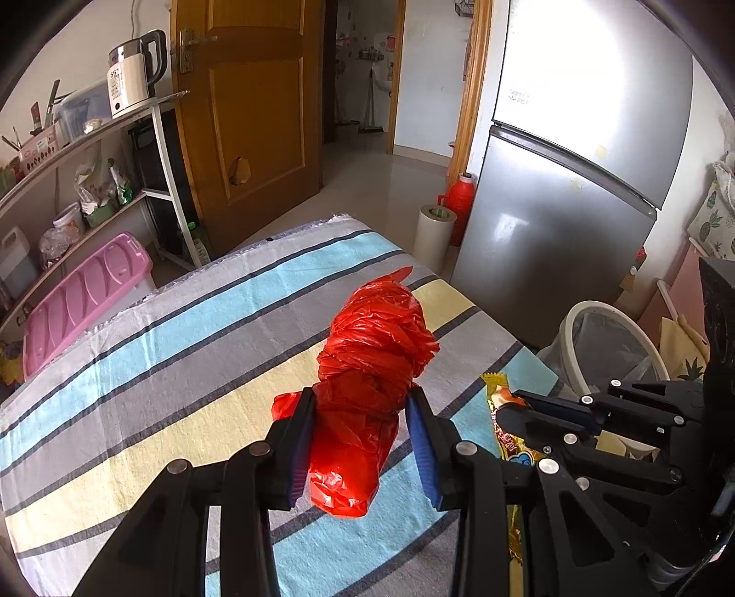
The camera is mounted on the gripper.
Let me know the depth of point x=396, y=429. Round it. Answer in a sentence.
=> It's about 4in away.
Along the viewing direction, how far away is point x=252, y=282? Round it. Answer in a sentence.
=> The camera is 10in from point x=252, y=282.
Are the camera and point x=291, y=501 separated by more than 3.6in? Return a boolean.
=> false
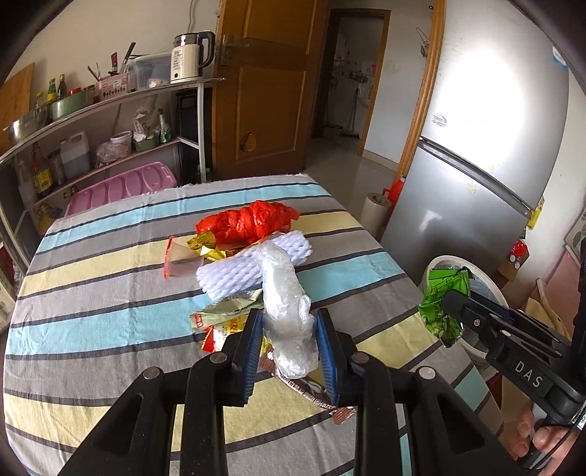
Let me know the depth of point x=338, y=147. Round it. Answer in a sentence.
=> It's about 99in away.
Along the viewing direction, how far away is point x=256, y=445? Round it. Answer in a sentence.
=> The camera is 5in from point x=256, y=445.
Are the camera and point x=424, y=168 separated by more than 10in? Return a boolean.
=> true
